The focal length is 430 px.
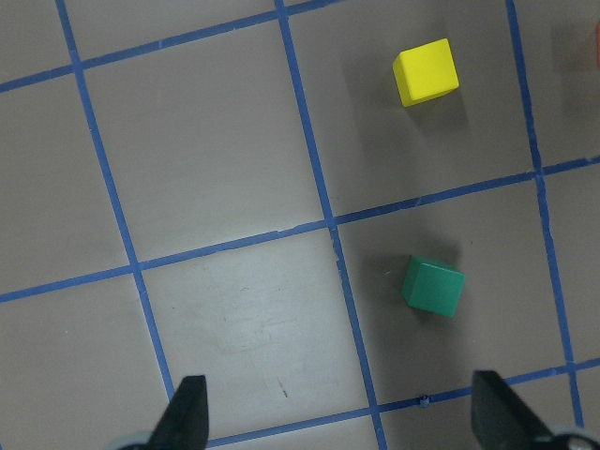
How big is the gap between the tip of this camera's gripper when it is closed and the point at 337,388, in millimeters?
398

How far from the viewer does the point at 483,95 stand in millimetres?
483

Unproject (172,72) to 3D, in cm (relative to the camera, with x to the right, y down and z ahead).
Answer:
(-14.9, -17.1, 48.8)

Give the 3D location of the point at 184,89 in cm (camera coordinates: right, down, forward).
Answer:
(-13.6, -15.3, 49.0)

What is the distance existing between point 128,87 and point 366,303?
370mm

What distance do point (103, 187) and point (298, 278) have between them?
25.2cm

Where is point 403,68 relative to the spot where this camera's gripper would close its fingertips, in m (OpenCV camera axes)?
(0.088, -0.214, 0.274)

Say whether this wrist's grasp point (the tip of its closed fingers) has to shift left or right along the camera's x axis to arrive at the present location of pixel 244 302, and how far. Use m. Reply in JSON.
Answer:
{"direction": "left", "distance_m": 0.084}

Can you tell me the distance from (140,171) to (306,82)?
8.53 inches

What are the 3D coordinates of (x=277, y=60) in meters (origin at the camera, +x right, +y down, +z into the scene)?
(-0.030, -0.183, 0.484)

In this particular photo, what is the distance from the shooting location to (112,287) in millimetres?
522

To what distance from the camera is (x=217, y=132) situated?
1.626ft

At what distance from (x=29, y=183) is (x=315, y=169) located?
1.103 ft

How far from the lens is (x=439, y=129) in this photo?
0.489 meters

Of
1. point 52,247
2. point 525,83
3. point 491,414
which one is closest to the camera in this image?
point 491,414

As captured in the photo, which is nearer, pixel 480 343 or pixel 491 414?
pixel 491 414

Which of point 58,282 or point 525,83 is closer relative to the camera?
point 525,83

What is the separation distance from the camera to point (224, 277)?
517 millimetres

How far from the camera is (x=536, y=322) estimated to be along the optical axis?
0.514m

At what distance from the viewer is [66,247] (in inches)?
20.36

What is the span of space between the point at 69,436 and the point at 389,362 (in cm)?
41.4

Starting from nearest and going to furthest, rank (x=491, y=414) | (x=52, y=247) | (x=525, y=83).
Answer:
1. (x=491, y=414)
2. (x=525, y=83)
3. (x=52, y=247)

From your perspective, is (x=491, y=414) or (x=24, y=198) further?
(x=24, y=198)

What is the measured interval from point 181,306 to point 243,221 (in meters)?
0.128

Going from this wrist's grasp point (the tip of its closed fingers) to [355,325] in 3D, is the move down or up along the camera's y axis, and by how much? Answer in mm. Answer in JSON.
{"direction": "down", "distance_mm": 63}

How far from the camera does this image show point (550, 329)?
51.5 centimetres

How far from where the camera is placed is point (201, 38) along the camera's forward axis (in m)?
0.483
